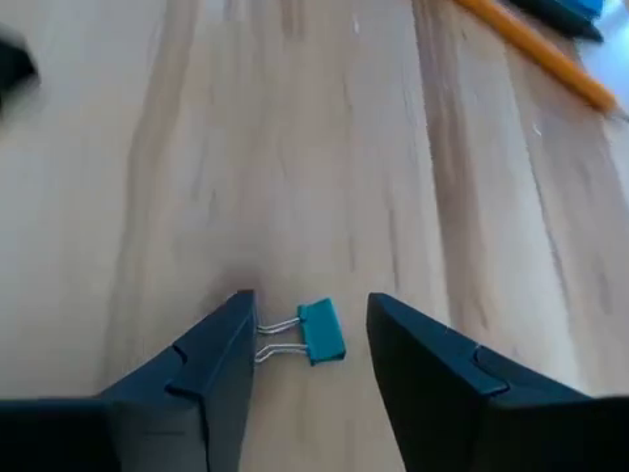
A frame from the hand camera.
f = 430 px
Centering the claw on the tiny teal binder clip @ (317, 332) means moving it 0.000 m left and 0.005 m down.
